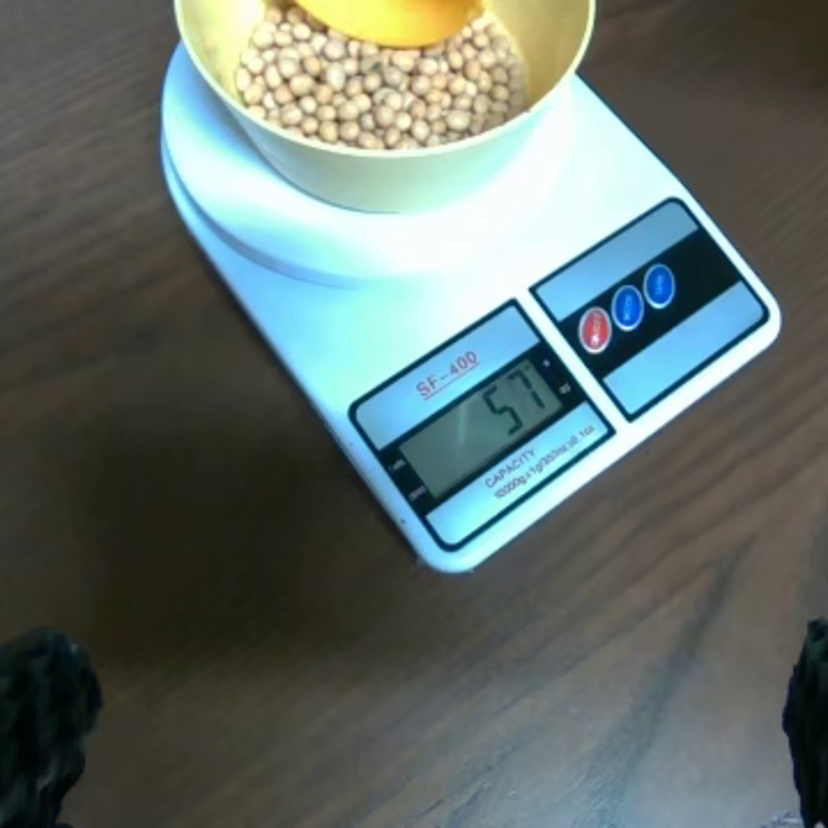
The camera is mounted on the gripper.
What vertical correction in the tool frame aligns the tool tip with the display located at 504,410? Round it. 3 cm down.
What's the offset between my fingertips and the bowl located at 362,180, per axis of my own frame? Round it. 2 cm left, then 4 cm up, then 14 cm forward.
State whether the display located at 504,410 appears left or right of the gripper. Right.
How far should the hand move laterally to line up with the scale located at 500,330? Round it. 2 cm right.
